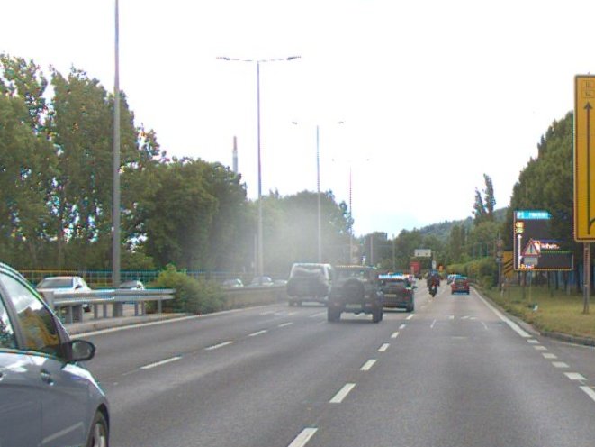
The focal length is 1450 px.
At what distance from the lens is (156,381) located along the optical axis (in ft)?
66.0

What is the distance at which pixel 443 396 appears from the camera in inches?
721

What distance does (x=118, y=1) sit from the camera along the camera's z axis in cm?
4174

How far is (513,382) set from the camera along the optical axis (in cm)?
2061

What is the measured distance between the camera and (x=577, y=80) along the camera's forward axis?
49636mm
